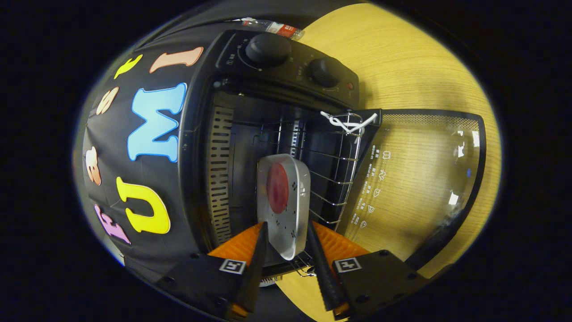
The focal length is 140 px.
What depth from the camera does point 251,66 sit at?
7.5 cm

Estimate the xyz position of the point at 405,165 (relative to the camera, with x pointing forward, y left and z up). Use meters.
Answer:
(0.110, -0.115, -0.002)

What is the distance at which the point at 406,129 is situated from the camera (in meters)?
0.11

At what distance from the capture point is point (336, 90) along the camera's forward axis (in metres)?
0.11

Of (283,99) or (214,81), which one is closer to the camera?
(214,81)

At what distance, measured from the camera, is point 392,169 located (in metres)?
0.12

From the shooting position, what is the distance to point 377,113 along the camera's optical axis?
0.11 meters

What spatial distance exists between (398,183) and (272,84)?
154 mm

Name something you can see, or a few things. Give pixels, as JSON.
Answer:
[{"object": "toaster oven", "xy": [250, 129]}, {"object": "red food slice", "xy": [277, 188]}, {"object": "bench", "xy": [402, 58]}, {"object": "wire rack", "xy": [333, 179]}]

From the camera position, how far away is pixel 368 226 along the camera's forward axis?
0.435ft

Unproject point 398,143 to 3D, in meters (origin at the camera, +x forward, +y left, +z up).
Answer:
(0.118, -0.114, 0.023)

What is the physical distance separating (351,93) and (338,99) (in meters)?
0.02

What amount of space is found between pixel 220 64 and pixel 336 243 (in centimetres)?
17.5

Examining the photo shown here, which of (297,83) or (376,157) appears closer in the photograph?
(297,83)

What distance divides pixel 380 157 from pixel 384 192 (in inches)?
1.73

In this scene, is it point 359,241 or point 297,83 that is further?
point 359,241

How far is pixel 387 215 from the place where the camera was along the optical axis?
11.6 centimetres

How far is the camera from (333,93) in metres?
0.11
